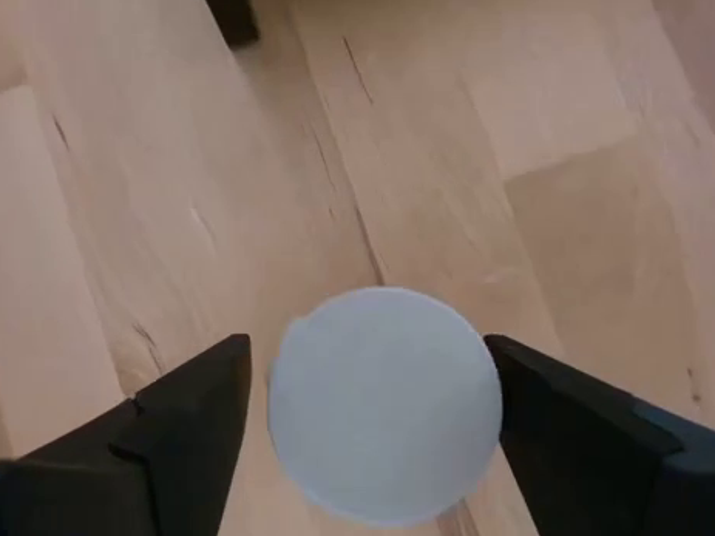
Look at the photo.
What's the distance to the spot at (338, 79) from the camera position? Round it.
7 in

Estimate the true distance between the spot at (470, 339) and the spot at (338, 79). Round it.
4 in

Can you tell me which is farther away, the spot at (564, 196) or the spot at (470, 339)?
the spot at (564, 196)

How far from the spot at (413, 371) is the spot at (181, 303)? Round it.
4 in

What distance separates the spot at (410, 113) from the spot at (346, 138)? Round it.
1 in

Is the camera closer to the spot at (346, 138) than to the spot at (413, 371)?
no

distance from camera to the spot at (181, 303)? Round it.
6 in

